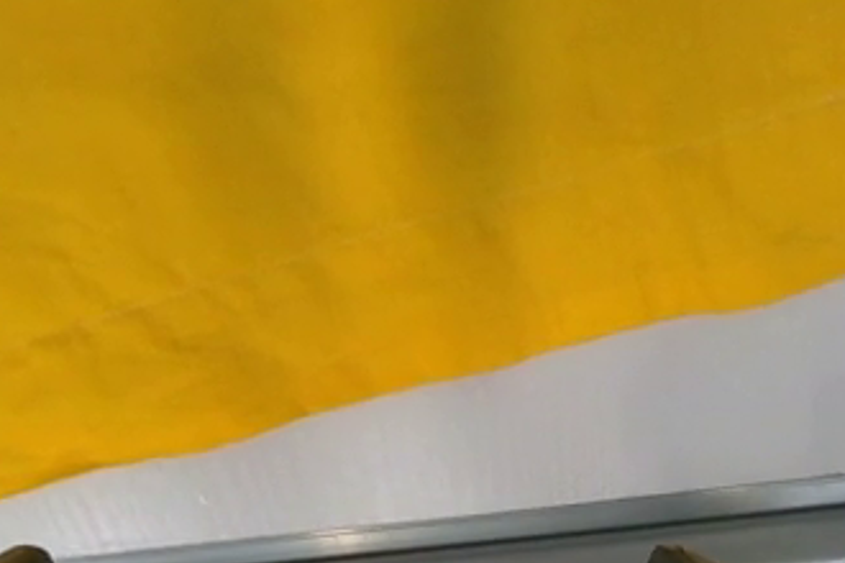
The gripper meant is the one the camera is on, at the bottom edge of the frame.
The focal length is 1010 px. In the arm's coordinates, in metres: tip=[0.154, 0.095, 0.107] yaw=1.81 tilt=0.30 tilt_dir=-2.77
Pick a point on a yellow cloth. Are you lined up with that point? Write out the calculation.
Yellow cloth: pixel (157, 124)
Going straight down, the gripper lands at: (370, 273)
Error right in the picture ≈ -0.045 m
Error up in the picture ≈ 0.035 m
Picture right, in the arm's axes = (cos(yaw), sin(yaw)) = (cos(1.81), sin(1.81)) = (-0.237, 0.972)
Picture up, in the arm's axes = (-sin(yaw), cos(yaw)) = (-0.972, -0.237)
Move = error right × picture right + error up × picture up = -0.045 × (-0.237, 0.972) + 0.035 × (-0.972, -0.237) = (-0.023, -0.052) m
Target = tip + move = (0.154, 0.095) + (-0.023, -0.052) = (0.131, 0.043) m
Length of the move = √((-0.023)² + (-0.052)²) = 0.057 m
Lined up (within 0.02 m)? 0.057 ≥ 0.02, so no
